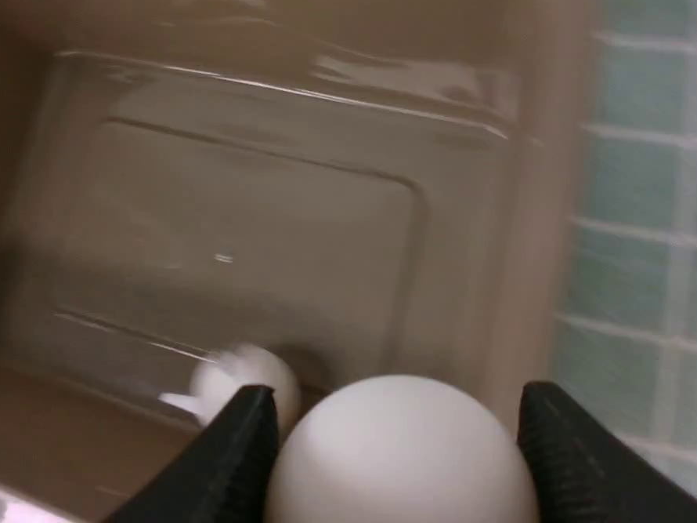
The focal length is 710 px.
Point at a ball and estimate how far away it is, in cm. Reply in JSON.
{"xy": [401, 455], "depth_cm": 9.0}
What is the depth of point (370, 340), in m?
0.30
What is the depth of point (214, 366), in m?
0.29
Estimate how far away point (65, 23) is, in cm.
35.5
